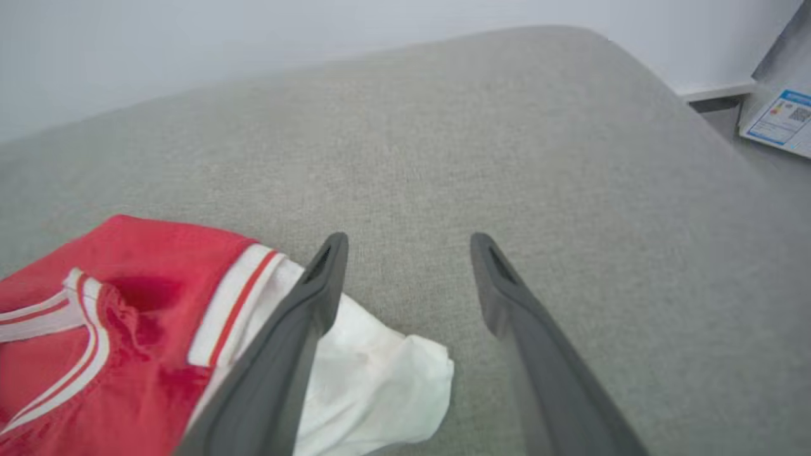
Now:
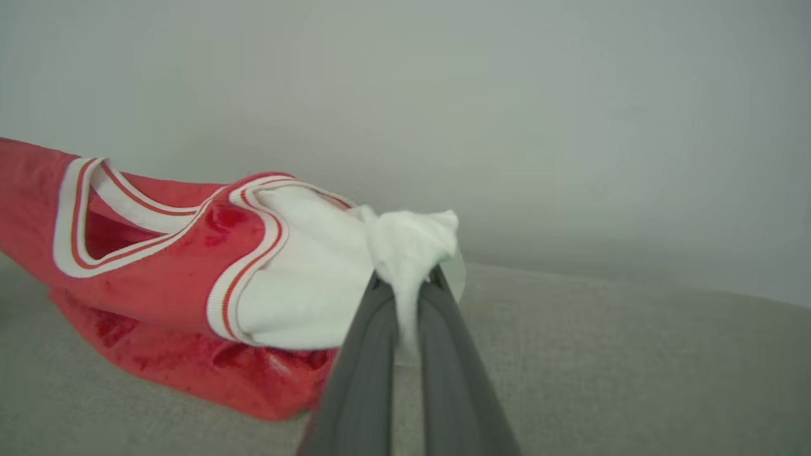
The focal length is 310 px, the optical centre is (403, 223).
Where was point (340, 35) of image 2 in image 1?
out of view
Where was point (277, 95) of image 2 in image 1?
out of view
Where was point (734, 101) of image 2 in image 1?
out of view
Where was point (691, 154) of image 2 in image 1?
out of view
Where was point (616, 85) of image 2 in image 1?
out of view
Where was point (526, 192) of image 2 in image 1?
[393, 15]
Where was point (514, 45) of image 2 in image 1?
out of view
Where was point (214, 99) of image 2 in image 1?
out of view
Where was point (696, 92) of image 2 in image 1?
out of view
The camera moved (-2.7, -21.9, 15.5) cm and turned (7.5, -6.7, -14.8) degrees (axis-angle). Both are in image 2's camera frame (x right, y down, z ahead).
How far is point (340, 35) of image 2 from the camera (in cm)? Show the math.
In image 1: out of view, so can't triangulate
Depth by eye ≈ 28.2 cm
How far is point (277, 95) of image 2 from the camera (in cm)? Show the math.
In image 1: out of view, so can't triangulate
Depth by eye ≈ 33.5 cm
